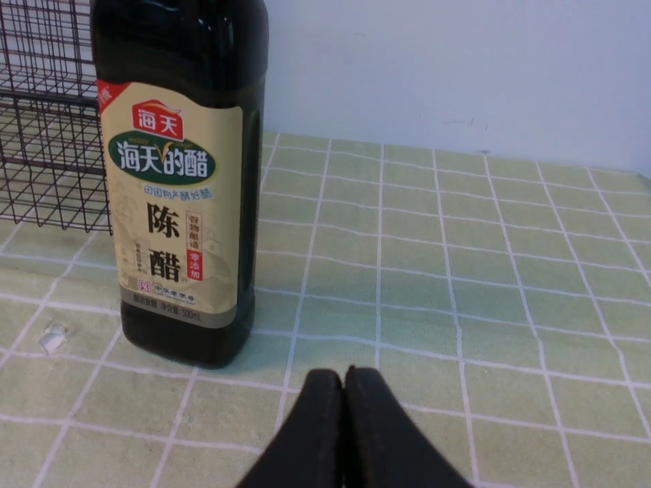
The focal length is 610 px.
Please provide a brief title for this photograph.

Dark bottle on a tiled surface

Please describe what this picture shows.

A dark bottle with a beige label bearing Chinese characters stands on a greenish surface marked with pale grid lines, with the tips of a black gripper visible at the bottom edge.

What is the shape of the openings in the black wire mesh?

The openings in the wire mesh are rectangular.

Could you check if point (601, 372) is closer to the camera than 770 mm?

yes

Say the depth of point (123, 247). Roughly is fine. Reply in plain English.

Estimated at 304 mm.

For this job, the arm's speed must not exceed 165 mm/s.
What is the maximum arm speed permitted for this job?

The maximum permitted arm speed is 165 mm/s.

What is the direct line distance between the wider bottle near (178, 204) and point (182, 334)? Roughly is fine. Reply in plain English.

It's about 82 mm.

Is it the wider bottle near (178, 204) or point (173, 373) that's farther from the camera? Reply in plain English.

The farther one is point (173, 373).

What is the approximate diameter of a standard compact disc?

About 12 centimetres

